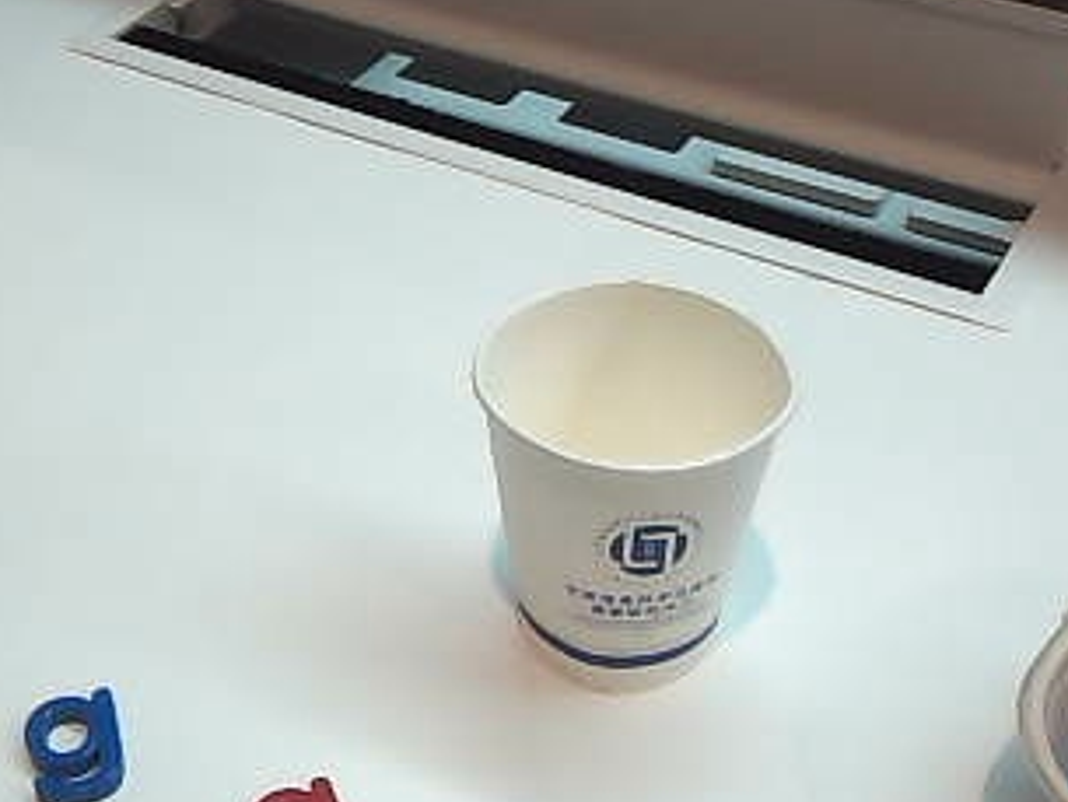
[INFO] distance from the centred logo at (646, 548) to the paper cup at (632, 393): 5.8 cm
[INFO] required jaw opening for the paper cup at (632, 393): 6.4 cm
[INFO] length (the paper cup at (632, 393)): 9.9 cm
